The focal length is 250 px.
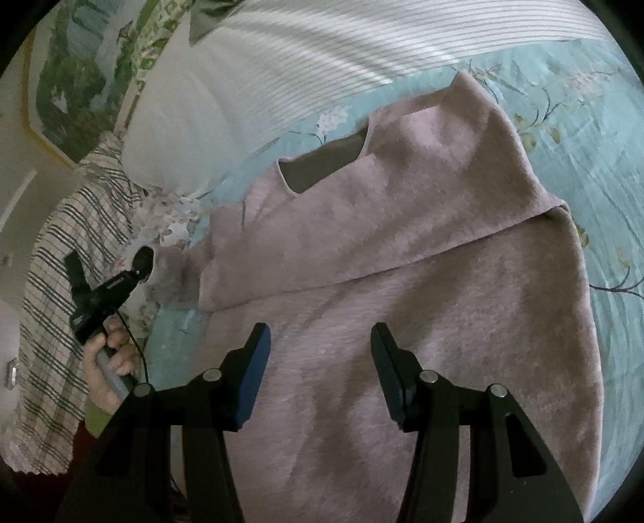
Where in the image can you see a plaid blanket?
(60, 322)

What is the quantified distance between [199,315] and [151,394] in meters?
0.41

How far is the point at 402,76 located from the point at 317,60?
14.2 cm

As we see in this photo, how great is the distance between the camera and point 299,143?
0.42 m

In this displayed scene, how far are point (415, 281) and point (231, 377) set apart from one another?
0.581 ft

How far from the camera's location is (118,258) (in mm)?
589

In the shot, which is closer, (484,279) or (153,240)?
(484,279)

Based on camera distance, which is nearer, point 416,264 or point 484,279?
point 484,279

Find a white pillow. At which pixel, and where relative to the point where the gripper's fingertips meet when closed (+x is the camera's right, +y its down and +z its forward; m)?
[181, 133], offset (-0.330, -0.357, 0.335)

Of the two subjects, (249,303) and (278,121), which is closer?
(249,303)

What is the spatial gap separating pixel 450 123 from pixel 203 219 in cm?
60.0

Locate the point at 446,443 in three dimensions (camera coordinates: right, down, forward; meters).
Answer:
(0.033, 0.045, 0.047)

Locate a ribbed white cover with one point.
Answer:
[362,44]

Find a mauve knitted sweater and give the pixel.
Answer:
(403, 250)

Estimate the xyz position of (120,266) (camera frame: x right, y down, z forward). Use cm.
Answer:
(-59.7, -0.7, 57.3)

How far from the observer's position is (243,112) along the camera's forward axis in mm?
416

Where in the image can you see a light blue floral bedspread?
(596,169)

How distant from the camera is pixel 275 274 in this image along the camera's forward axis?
291 mm

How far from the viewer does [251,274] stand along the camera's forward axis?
32.2 centimetres

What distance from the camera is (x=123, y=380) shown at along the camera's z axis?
23.7cm

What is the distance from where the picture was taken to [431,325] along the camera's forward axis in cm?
17.8

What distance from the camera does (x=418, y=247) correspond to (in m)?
0.21
